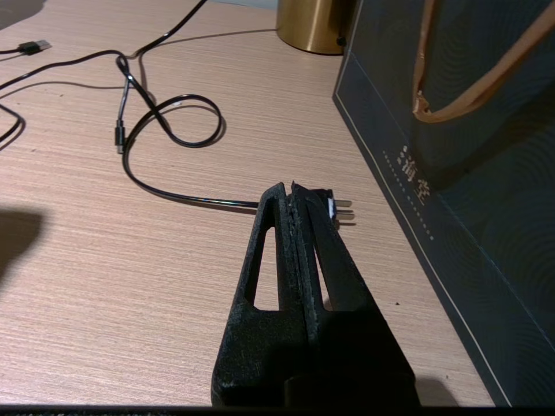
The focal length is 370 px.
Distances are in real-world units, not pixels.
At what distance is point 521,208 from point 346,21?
1.117ft

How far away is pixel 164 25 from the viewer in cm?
46.7

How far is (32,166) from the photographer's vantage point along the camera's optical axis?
0.296 m

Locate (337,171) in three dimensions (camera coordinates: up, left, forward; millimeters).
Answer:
(32, -52, 333)

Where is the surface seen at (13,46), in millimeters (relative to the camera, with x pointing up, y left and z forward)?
(185, 302, 407)

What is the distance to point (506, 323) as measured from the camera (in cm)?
20.7

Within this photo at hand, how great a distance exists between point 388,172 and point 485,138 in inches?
4.23

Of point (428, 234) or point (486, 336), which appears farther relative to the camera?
point (428, 234)

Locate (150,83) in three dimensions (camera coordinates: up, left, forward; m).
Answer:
(0.132, 0.135, 0.387)

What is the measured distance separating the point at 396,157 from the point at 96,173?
0.798ft

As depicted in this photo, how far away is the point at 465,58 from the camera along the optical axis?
214 millimetres

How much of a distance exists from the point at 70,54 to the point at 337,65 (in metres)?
0.307

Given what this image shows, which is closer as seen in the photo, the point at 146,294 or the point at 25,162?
the point at 146,294

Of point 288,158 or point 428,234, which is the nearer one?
point 428,234

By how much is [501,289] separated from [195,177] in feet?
0.744

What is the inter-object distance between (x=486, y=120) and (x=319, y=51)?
0.984 feet

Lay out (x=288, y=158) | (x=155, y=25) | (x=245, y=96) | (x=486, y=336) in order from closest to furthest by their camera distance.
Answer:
(x=486, y=336)
(x=288, y=158)
(x=245, y=96)
(x=155, y=25)

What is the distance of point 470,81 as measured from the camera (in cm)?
21.2

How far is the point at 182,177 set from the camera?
307 mm

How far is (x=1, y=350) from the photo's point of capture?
0.204 m

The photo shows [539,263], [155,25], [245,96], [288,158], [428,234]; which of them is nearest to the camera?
[539,263]

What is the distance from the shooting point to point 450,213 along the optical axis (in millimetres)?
244

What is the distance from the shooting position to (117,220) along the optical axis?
0.272 metres
